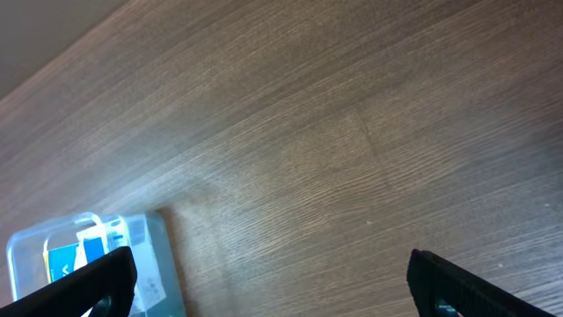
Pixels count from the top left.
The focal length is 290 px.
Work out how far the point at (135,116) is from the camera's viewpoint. 38.0 cm
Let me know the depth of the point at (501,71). 27.1 cm
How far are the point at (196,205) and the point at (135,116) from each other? 14.9 cm
